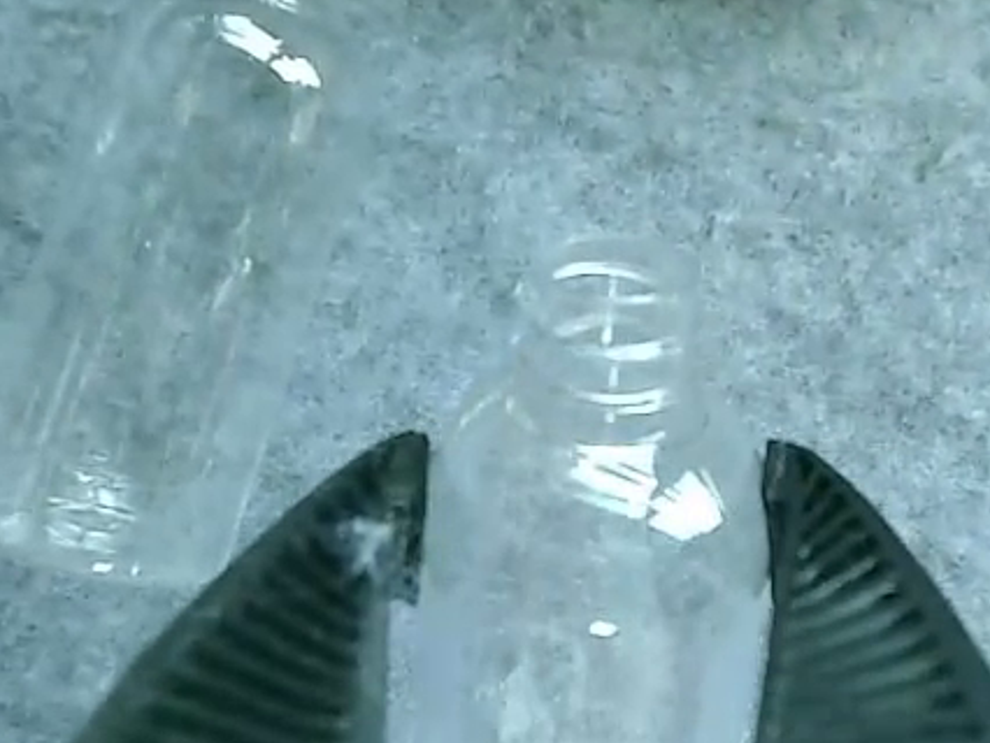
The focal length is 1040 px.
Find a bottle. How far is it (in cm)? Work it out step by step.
Position in the image: (135, 384)
Opposite edges: (72, 195), (308, 274)
Size in pixels = sqrt((308 - 72)^2 + (274 - 195)^2) = 249 px
Actual size ≈ 4.3 cm
Distance = focal length * actual size / size in pixels = 1040 * 4.3 / 249 = 18.0 cm
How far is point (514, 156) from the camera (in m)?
0.201
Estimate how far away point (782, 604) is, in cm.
9.9
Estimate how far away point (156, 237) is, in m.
0.189
